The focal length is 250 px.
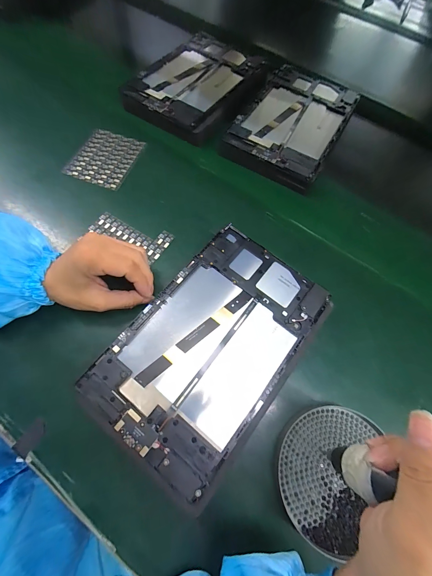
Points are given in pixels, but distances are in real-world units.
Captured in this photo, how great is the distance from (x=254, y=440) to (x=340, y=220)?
0.302m

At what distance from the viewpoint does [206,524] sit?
8.69 inches

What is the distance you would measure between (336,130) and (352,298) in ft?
0.893

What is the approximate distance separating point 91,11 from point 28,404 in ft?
2.720

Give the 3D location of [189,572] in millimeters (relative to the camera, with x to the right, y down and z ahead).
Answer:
(-22, 233, 206)

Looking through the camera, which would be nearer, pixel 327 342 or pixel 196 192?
pixel 327 342

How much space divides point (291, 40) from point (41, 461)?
117.7cm

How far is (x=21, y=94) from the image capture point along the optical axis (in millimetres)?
497

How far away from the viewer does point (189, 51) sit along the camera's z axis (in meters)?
0.452

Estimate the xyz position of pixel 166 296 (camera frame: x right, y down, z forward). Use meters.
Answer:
(-0.053, 0.009, 0.270)

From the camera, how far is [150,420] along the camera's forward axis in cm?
22.7

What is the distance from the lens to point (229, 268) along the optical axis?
286 mm

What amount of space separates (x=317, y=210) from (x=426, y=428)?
29.1 centimetres

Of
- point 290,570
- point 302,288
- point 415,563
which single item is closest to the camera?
point 415,563

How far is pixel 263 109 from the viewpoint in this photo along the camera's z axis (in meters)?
0.406

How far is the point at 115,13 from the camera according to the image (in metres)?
0.565

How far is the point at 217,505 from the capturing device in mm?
226

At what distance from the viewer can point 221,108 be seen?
1.328ft

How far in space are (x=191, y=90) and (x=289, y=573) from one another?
578mm

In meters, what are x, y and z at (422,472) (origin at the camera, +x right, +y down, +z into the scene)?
(0.101, 0.090, 0.124)

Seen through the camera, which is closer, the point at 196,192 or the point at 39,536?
the point at 39,536

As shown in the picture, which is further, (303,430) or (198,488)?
(303,430)

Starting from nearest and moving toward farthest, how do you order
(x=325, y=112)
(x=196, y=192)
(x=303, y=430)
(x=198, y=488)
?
(x=198, y=488), (x=303, y=430), (x=196, y=192), (x=325, y=112)
